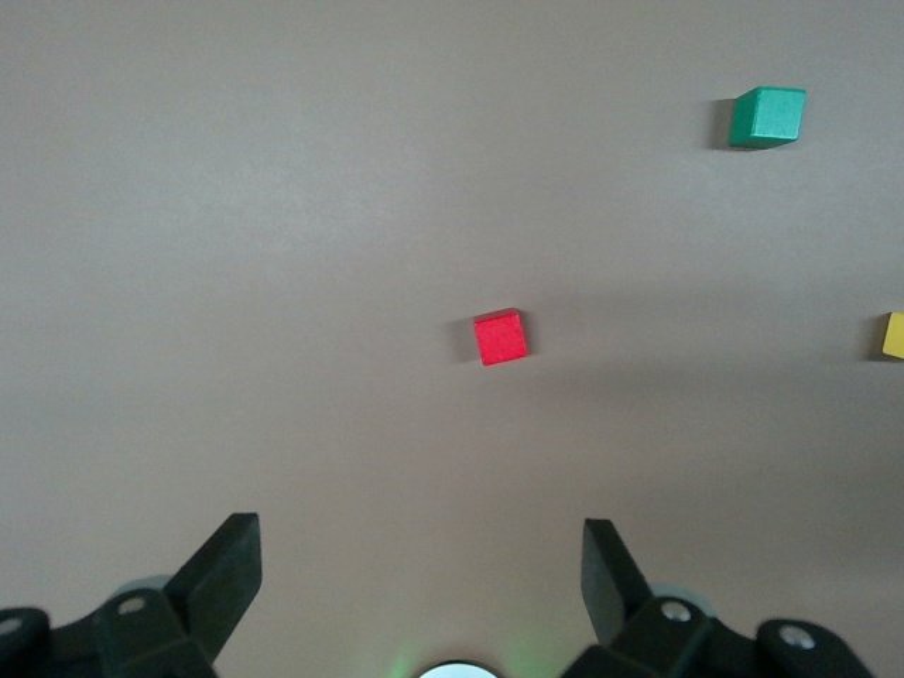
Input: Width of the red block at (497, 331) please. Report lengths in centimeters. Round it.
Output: approx. 5 centimeters
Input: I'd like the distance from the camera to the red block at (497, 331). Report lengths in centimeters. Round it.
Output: approx. 59 centimeters
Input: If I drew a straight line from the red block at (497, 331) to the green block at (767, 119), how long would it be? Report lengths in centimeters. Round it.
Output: approx. 35 centimeters
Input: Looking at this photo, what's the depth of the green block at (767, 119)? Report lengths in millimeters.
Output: approx. 547 millimeters
